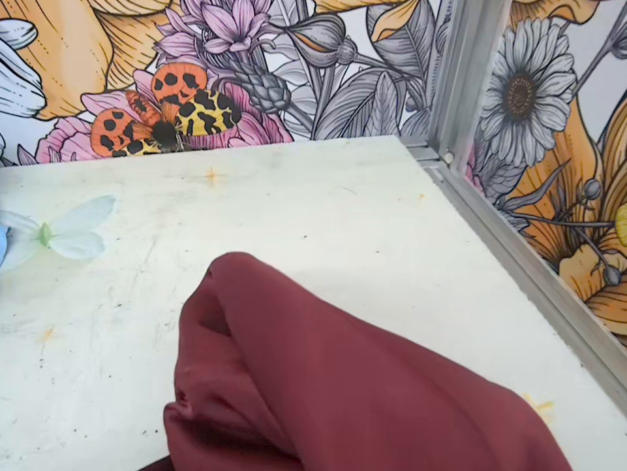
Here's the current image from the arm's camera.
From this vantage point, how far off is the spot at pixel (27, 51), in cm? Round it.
39 cm
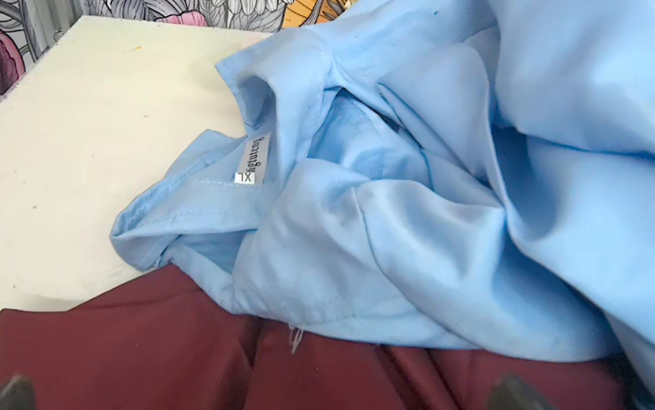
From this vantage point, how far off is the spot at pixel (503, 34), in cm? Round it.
18 cm
